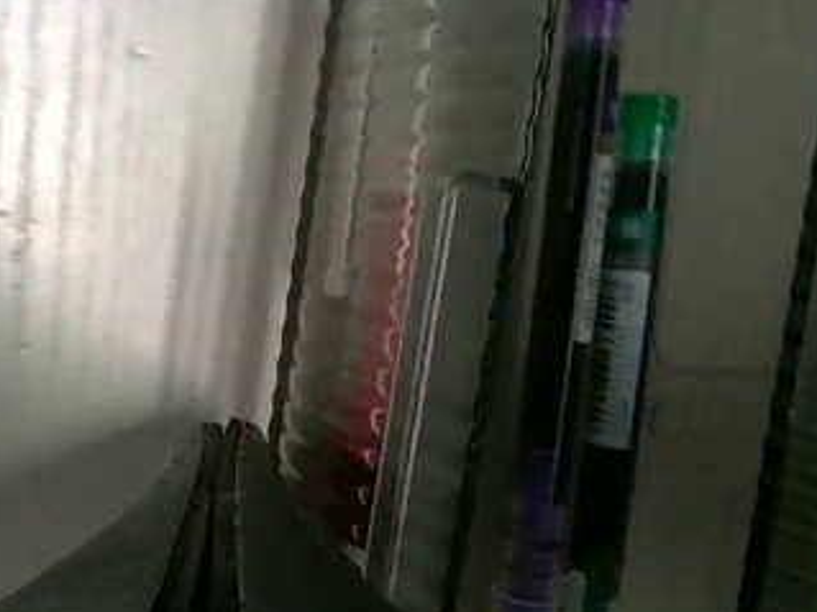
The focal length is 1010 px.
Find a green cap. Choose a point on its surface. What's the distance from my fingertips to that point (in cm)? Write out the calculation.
Where the fingertips would meet: pixel (224, 447), depth ≈ 14.9 cm
Green cap: pixel (644, 113), depth ≈ 16.1 cm
Ahead = object depth - fingertip depth = 16.1 - 14.9 = 1.2 cm
Right of the fingertips ≈ 6.7 cm
Down from the fingertips ≈ -5.2 cm
Total distance = √(ahead² + right² + down²) = √(1.2² + 6.7² + (-5.2)²) = 8.6 cm
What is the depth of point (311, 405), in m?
0.150
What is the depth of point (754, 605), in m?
0.124
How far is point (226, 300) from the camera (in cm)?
15.5
